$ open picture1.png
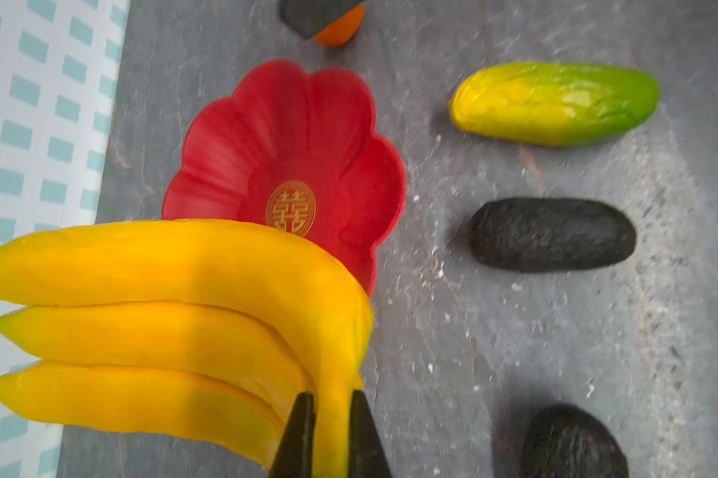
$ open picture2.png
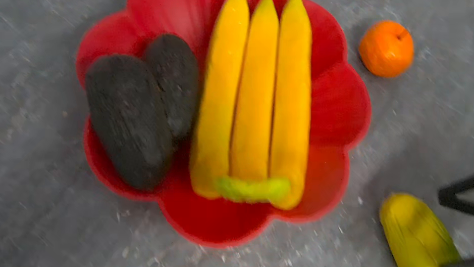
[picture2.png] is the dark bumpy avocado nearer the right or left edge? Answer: left
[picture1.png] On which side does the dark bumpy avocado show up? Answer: right
